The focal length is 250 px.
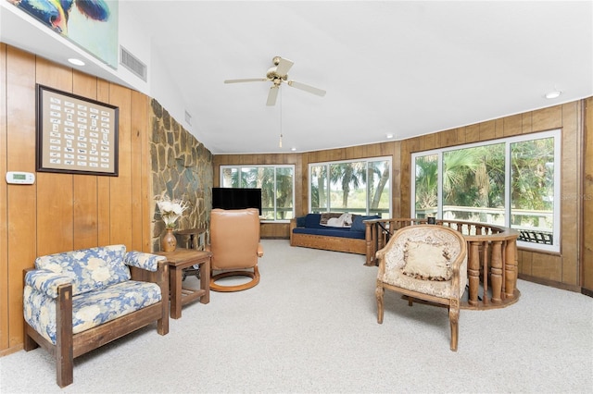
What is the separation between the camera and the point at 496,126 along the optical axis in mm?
3938

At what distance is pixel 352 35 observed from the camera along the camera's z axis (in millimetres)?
2744

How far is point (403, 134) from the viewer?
5.11 metres

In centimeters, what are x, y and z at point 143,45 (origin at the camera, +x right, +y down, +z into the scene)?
(-171, -169, 278)

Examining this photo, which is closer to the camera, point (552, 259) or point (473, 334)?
point (473, 334)

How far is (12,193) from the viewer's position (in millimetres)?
1901

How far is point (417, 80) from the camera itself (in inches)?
131

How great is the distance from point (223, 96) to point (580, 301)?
5.57 metres

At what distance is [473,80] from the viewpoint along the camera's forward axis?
311 cm

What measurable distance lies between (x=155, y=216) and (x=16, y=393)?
1.74m

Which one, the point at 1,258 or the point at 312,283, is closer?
the point at 1,258

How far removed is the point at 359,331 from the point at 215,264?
6.25 ft

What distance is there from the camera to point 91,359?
1837 millimetres

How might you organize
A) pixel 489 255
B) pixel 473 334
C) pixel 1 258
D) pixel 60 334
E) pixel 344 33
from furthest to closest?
pixel 489 255 → pixel 344 33 → pixel 473 334 → pixel 1 258 → pixel 60 334

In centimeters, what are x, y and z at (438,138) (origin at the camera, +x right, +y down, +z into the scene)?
(270, -112, 473)

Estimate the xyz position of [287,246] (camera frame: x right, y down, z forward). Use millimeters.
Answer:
(-215, 1211, 6094)

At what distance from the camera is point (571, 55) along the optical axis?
2492 millimetres

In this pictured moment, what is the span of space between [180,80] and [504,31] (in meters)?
4.01

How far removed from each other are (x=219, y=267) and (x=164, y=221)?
2.92 feet

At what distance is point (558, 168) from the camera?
3.40m

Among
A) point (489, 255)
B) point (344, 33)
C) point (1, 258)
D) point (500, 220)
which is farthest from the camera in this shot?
point (500, 220)

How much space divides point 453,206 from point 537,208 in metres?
1.18

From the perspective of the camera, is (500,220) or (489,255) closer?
(489,255)
